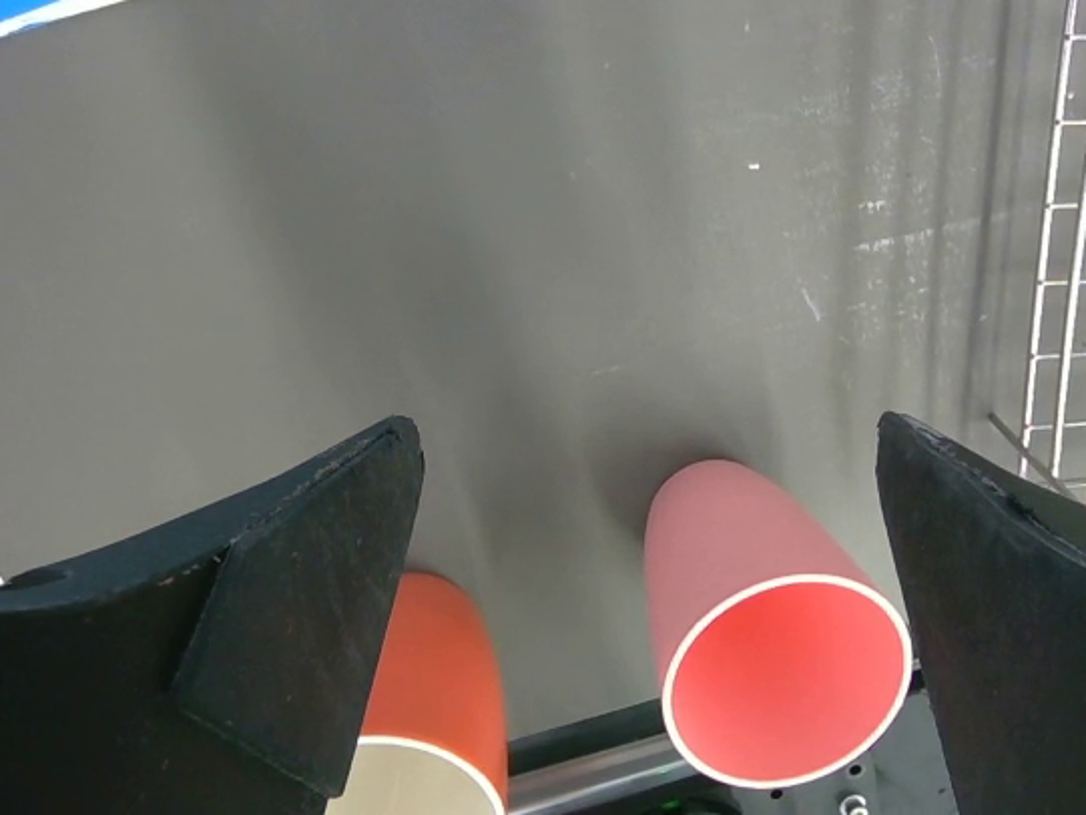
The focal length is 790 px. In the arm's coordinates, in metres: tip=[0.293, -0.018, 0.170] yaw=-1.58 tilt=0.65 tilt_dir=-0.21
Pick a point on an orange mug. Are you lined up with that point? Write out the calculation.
Orange mug: at (432, 743)
Where the gripper would land if it went straight down: (589, 290)
Gap right in the image ≈ -0.055 m
Gap up in the image ≈ -0.116 m
Image right, in the arm's axes = (cos(yaw), sin(yaw)) = (cos(-1.58), sin(-1.58)) = (-0.009, -1.000)
Image up, in the arm's axes = (-sin(yaw), cos(yaw)) = (1.000, -0.009)
Move = gap right × image right + gap up × image up = -0.055 × (-0.009, -1.000) + (-0.116) × (1.000, -0.009) = (-0.116, 0.056) m
Target = tip + move = (0.293, -0.018) + (-0.116, 0.056) = (0.177, 0.038) m
Distance to move = √((-0.116)² + 0.056²) = 0.129 m
Lined up (within 0.02 m)? 0.129 ≥ 0.02, so no
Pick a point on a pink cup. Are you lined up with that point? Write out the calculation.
Pink cup: at (783, 655)
Where the gripper would land if it went straight down: (589, 290)
Gap right in the image ≈ 0.063 m
Gap up in the image ≈ -0.125 m
Image right, in the arm's axes = (cos(yaw), sin(yaw)) = (cos(-1.58), sin(-1.58)) = (-0.009, -1.000)
Image up, in the arm's axes = (-sin(yaw), cos(yaw)) = (1.000, -0.009)
Move = gap right × image right + gap up × image up = 0.063 × (-0.009, -1.000) + (-0.125) × (1.000, -0.009) = (-0.126, -0.062) m
Target = tip + move = (0.293, -0.018) + (-0.126, -0.062) = (0.167, -0.080) m
Distance to move = √((-0.126)² + (-0.062)²) = 0.140 m
Lined up (within 0.02 m)? 0.140 ≥ 0.02, so no
